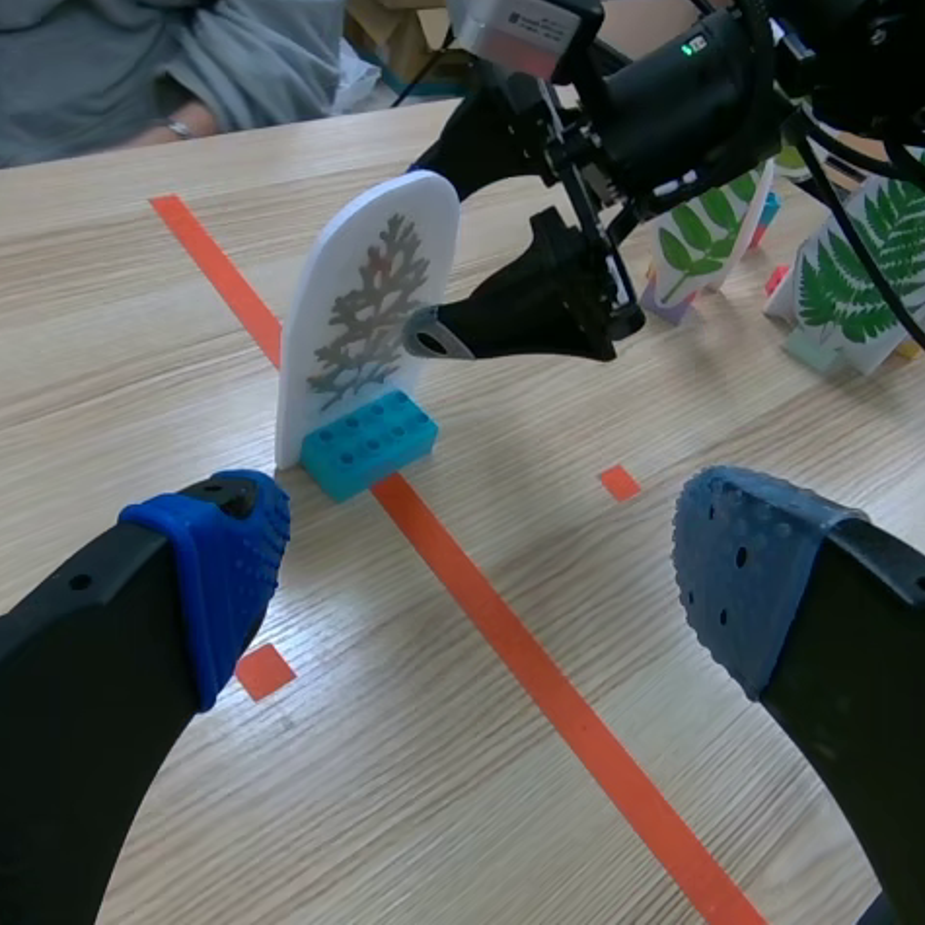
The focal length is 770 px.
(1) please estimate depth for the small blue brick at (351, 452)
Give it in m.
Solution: Roughly 0.373 m.
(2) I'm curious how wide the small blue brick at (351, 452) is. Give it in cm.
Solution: Roughly 3.6 cm.
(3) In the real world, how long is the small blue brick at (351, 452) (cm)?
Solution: Roughly 6.7 cm.
